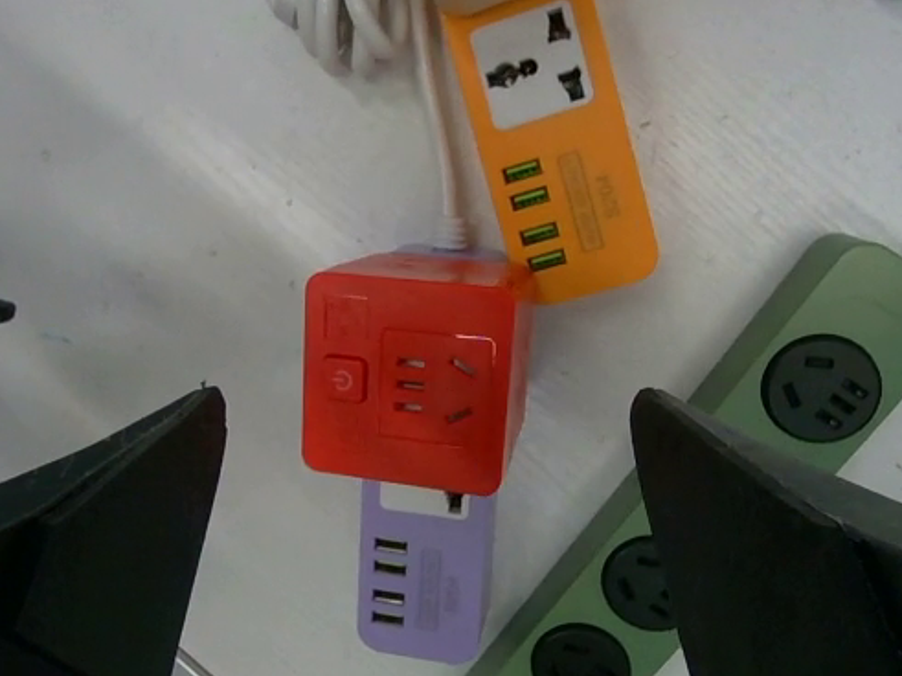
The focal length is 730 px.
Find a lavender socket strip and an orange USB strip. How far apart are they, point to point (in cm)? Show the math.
Lavender socket strip: pixel (425, 592), depth ≈ 27.5 cm
Orange USB strip: pixel (531, 59), depth ≈ 23.4 cm
Gap across the image ≈ 19.2 cm
Depth gap = 27.5 − 23.4 = 4.1 cm
Distance = √(gap across the image² + depth gap²) = √(19.2² + 4.1²) = 19.6 cm
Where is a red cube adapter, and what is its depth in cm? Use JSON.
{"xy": [416, 335], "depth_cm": 19.6}
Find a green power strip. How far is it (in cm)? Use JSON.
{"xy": [856, 322], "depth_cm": 23.2}
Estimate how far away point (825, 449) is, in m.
0.241
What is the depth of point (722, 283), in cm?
26.4
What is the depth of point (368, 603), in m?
0.281
